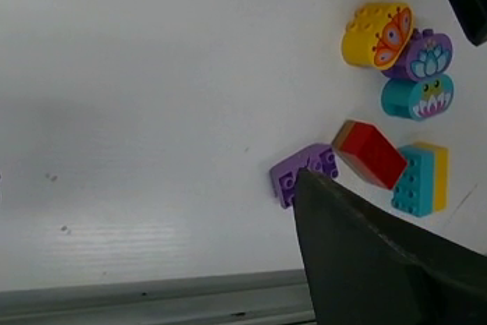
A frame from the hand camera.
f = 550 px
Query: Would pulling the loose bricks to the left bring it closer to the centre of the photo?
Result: yes
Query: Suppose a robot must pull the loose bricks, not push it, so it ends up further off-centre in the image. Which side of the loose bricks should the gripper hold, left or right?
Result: right
